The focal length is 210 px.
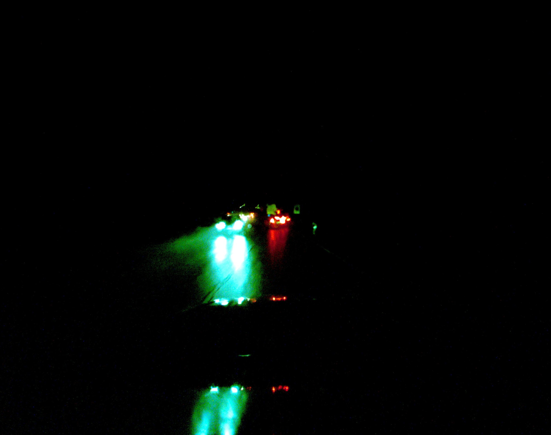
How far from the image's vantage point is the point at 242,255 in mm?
8148

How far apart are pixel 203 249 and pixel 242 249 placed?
6.54 feet

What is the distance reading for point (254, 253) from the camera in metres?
8.58

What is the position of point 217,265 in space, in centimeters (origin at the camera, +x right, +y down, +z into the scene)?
(-199, 156, 666)

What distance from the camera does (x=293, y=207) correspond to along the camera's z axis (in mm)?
36171

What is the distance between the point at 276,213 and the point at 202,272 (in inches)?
2612

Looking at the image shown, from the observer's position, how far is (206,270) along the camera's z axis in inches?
238

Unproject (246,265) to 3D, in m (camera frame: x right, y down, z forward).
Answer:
(-1.04, 1.54, 6.50)

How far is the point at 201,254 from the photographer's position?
28.7 feet

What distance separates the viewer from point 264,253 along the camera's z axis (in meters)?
8.50

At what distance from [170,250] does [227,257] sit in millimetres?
4038

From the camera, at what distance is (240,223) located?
20.4 metres

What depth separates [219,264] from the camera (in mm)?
6751

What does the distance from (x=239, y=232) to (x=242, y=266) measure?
14.0 meters

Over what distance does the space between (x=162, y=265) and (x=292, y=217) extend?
1184 inches

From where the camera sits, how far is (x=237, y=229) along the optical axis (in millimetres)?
20201

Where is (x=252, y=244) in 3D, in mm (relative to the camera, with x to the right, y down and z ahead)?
(-1472, 1559, 11475)
